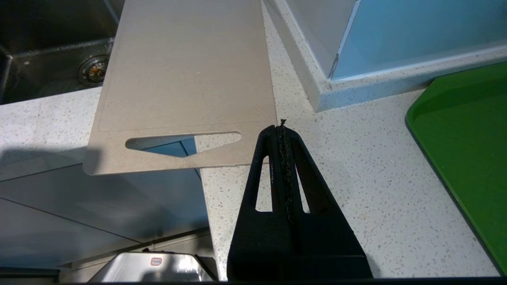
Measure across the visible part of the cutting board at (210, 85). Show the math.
Actual size ≈ 25.2 cm
Opposite edges: (103, 87), (271, 85)
Apparent size = √((271 − 103)² + (87 − 85)²) = 168 px
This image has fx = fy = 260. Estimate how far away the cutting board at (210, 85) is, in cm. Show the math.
Depth = focal length × actual size / apparent size = 260 × 25.2 / 168 = 39.0 cm
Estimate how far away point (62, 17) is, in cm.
65.7
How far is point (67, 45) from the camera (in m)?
0.712
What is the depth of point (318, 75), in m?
0.330
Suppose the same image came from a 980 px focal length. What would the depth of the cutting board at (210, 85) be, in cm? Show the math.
Depth = focal length × actual size / apparent size = 980 × 25.2 / 168 = 147.0 cm
